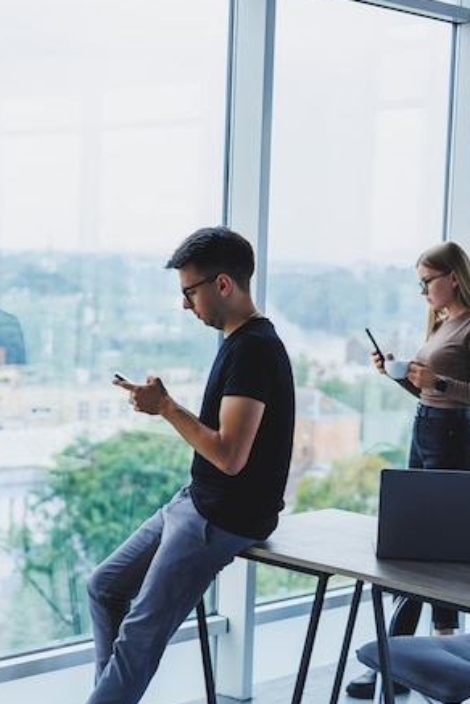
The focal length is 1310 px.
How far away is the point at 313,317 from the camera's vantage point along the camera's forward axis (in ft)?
18.0

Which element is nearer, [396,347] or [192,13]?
[192,13]

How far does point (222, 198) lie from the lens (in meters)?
5.12

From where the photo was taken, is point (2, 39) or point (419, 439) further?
point (419, 439)

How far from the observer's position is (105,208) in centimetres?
471

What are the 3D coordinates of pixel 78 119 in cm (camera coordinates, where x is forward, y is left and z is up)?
(460, 55, 82)

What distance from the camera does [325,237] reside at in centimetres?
553

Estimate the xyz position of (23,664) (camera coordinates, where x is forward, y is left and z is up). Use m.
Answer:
(4.46, 0.73, -1.08)

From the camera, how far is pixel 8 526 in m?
4.49

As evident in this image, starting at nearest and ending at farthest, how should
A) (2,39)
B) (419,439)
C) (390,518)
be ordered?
(390,518), (2,39), (419,439)

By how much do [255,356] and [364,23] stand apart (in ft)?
7.78

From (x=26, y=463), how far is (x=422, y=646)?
1.49 metres

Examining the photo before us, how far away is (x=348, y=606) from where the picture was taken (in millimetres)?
5671

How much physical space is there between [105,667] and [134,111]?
2002mm

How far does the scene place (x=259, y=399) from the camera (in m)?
3.73

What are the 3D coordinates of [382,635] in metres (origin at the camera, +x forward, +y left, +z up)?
(3.57, -0.40, -0.78)

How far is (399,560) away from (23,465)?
4.83 ft

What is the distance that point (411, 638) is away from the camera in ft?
13.6

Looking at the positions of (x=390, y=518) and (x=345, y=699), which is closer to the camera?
(x=390, y=518)

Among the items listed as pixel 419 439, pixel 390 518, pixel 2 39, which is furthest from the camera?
pixel 419 439

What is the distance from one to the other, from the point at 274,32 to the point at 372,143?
2.88 ft

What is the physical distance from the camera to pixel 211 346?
511 cm

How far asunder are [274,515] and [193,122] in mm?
1763
